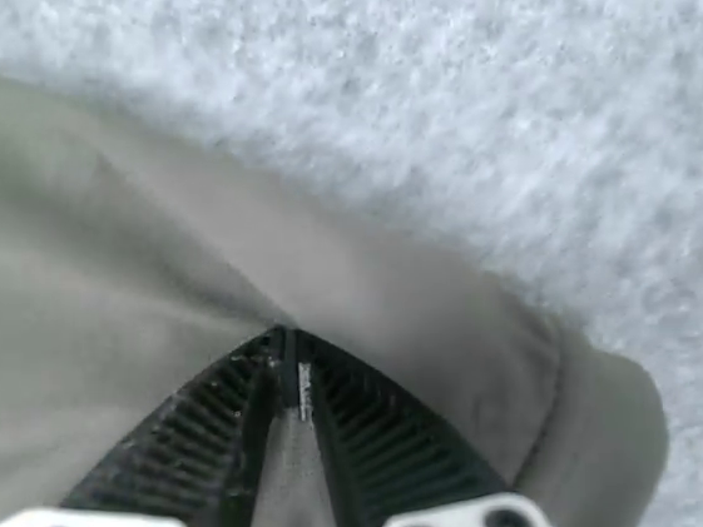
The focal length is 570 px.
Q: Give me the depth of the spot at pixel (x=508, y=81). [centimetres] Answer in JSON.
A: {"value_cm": 10.5}
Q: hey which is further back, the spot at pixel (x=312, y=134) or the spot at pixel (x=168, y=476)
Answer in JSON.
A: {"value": "spot at pixel (x=312, y=134)"}
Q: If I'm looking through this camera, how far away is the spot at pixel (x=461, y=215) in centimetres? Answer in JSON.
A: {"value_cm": 11.3}
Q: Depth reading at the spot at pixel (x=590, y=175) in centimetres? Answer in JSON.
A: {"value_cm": 11.2}
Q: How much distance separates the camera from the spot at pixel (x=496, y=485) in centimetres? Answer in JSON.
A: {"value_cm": 8.6}
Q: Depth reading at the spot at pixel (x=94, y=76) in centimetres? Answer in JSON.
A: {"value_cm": 10.3}
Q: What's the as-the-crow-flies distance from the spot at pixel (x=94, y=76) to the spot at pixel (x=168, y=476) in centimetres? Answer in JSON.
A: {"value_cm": 7.1}
